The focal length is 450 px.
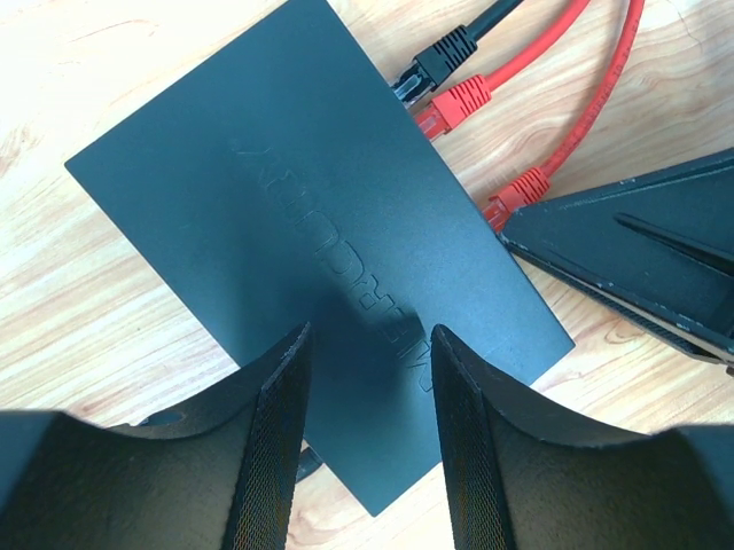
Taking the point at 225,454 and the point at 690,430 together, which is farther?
the point at 225,454

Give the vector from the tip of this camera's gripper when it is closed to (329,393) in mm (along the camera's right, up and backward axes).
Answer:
(-15, -20, -7)

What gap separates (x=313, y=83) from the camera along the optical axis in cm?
14.7

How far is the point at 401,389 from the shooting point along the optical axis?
0.159 metres

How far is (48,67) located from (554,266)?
0.190 meters

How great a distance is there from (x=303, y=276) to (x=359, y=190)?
35 mm

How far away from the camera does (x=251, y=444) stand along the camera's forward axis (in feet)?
0.258

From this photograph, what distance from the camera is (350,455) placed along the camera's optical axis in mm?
158

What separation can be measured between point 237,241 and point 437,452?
103 millimetres

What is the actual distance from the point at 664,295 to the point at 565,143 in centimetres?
7.5

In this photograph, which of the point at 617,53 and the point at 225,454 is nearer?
the point at 225,454

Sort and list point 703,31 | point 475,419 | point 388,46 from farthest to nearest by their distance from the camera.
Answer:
point 703,31
point 388,46
point 475,419

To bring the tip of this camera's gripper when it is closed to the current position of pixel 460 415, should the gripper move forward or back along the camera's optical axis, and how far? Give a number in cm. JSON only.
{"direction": "back", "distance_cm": 4.5}

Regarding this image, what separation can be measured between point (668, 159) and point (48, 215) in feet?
0.831

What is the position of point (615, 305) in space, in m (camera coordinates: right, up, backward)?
(0.090, -0.010, -0.167)

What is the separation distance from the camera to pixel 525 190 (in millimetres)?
172

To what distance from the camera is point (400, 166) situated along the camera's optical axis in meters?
0.154

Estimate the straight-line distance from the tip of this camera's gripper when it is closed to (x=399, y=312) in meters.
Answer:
0.016

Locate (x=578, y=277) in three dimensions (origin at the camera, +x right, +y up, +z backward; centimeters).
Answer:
(6.7, 0.0, -14.6)

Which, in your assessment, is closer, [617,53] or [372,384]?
[372,384]

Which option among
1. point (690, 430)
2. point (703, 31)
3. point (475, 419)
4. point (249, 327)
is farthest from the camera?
point (703, 31)

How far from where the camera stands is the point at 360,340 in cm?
15.6

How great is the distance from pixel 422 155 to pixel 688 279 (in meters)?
0.092

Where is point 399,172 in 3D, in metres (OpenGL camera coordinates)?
(0.009, 0.036, -0.154)

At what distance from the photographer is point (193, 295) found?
146 millimetres

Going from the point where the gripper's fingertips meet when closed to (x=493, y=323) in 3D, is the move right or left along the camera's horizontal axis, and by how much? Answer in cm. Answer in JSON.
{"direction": "right", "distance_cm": 4.4}

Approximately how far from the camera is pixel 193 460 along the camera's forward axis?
0.054m
